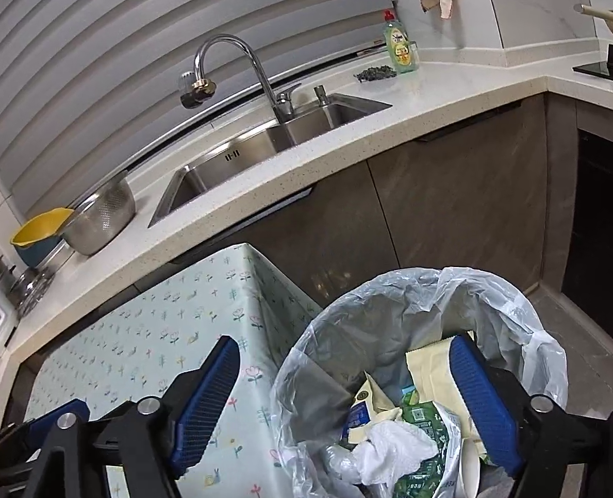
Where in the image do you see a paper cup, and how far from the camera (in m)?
[469, 472], 0.209 m

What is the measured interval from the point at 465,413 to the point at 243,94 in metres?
1.068

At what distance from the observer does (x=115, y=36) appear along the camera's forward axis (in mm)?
750

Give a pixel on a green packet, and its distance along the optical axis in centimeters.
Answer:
(424,432), 25.9 centimeters

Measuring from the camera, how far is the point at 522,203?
698 mm

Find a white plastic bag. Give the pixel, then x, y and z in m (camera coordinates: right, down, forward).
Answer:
[394,282], at (0.087, 0.034, 0.309)

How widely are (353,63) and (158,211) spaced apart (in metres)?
0.796

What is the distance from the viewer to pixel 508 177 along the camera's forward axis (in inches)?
25.38

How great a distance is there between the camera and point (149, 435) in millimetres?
65

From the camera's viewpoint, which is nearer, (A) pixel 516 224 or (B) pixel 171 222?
(B) pixel 171 222

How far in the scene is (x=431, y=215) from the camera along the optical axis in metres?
0.648

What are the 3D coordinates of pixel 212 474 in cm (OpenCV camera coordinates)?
(-9.1, 19.9, 22.6)

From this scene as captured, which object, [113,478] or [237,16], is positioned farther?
[237,16]

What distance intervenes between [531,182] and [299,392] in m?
0.769

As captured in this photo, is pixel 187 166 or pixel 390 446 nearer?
pixel 390 446

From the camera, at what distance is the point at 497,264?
2.587 ft

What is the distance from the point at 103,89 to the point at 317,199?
2.952ft

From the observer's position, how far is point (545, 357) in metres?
0.184

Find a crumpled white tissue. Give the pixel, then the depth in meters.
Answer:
(394, 451), 0.249 meters

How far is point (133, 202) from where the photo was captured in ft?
2.508

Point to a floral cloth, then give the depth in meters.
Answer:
(162,323), 0.449 meters

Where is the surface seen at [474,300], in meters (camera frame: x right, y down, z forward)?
(0.157, 0.049, 0.270)
